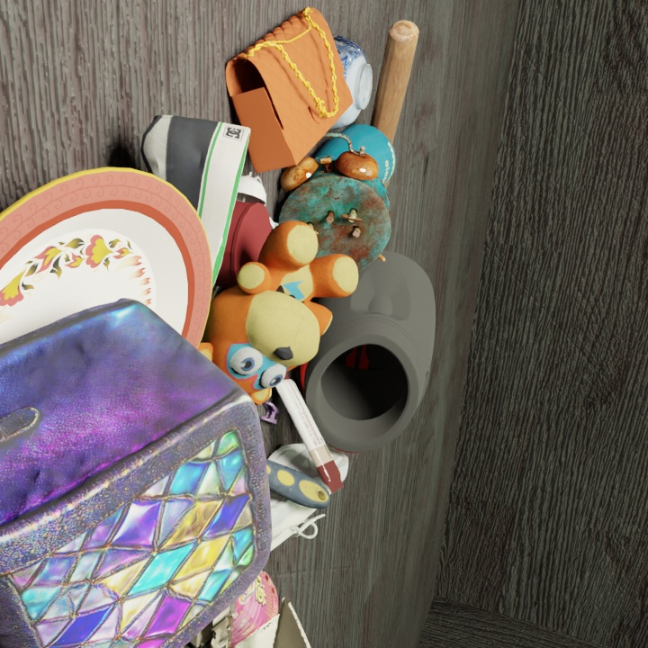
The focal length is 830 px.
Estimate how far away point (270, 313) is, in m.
0.67
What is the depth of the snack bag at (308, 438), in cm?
100.4
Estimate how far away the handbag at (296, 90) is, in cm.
80.2
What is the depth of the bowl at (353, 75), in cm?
99.1
